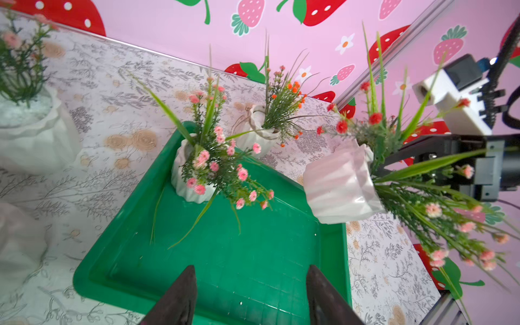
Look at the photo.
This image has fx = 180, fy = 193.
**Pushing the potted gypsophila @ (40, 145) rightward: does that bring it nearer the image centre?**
yes

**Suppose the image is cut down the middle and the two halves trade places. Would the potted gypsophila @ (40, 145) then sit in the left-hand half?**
no

